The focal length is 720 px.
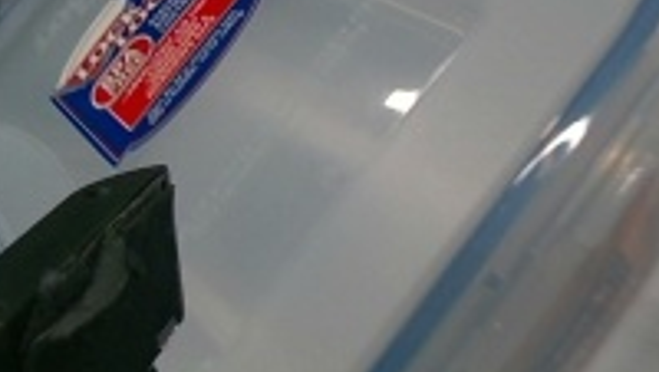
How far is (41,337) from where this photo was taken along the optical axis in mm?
68

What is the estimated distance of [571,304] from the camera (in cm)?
15.4

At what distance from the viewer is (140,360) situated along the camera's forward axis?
0.273ft

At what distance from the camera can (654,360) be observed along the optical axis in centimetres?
13.9

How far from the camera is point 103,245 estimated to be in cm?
8.0

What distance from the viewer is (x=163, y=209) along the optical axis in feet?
0.30

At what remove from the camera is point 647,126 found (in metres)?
0.16

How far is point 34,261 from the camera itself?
75 mm
